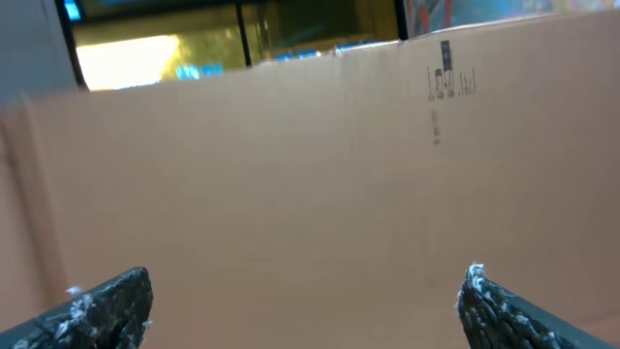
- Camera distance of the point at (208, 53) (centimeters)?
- 289.3 centimeters
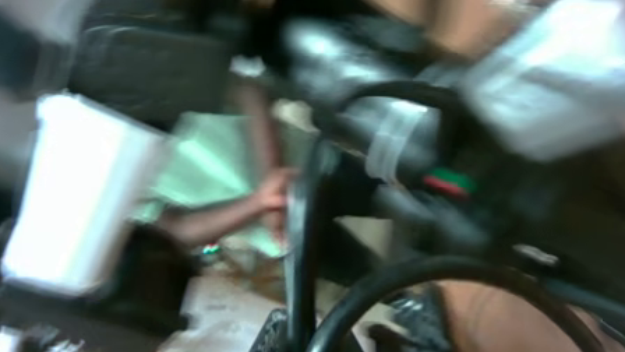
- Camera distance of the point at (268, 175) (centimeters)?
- 110.5 centimeters
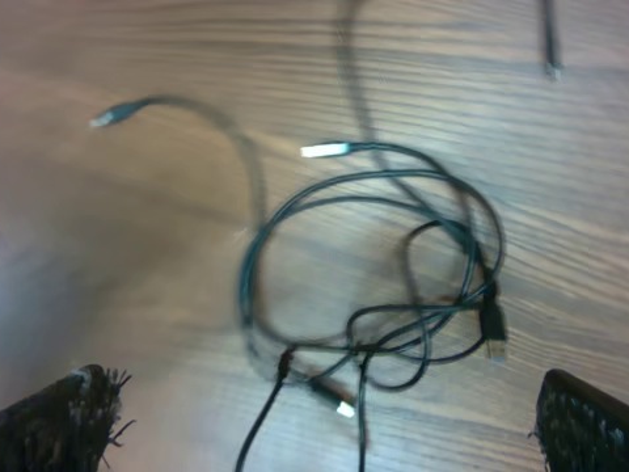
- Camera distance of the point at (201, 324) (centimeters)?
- 37.7 centimeters
